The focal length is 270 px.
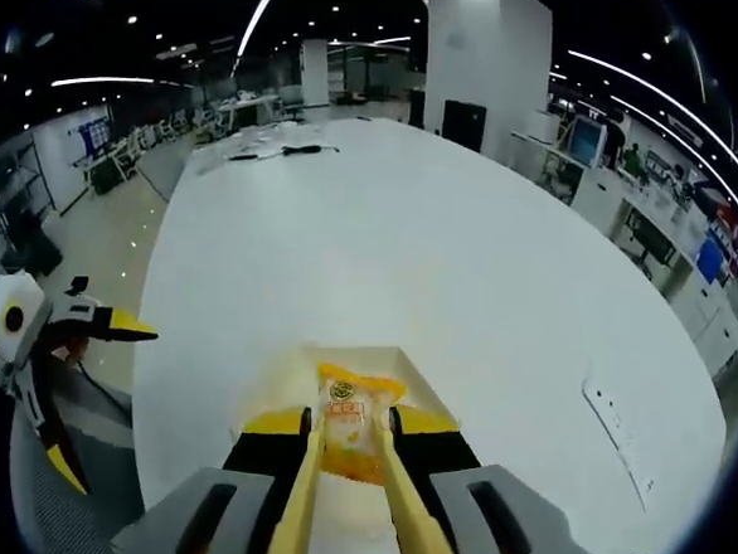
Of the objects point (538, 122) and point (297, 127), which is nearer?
point (297, 127)

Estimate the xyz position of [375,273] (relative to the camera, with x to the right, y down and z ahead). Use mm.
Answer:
(11, -5, 417)

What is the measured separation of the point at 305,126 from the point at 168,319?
4.113ft

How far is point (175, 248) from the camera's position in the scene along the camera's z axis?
1.499 feet

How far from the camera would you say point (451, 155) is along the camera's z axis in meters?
0.93

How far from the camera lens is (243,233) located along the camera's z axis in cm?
49.1

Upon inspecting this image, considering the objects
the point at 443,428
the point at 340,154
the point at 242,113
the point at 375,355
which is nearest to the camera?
the point at 443,428

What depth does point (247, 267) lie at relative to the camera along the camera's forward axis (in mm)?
417

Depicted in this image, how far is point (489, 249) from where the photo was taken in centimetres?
48.1

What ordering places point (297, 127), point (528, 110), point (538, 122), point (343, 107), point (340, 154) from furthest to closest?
point (343, 107) > point (528, 110) > point (538, 122) > point (297, 127) > point (340, 154)

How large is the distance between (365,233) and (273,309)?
228mm

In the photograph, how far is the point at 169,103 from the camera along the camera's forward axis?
378.5 cm

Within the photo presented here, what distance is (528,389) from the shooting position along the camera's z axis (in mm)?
274

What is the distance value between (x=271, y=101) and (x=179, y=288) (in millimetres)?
5338

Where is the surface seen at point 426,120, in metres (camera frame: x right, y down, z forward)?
(0.706, -1.876, 2.735)

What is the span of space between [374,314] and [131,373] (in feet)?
1.23

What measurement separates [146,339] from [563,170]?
3.78 m

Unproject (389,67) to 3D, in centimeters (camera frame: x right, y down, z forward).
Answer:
(53.0, -453.4, 441.1)

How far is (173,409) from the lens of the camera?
0.23 metres

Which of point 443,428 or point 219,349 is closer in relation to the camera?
point 443,428

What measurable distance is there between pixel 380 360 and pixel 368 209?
367 millimetres

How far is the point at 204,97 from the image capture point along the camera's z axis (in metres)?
4.11
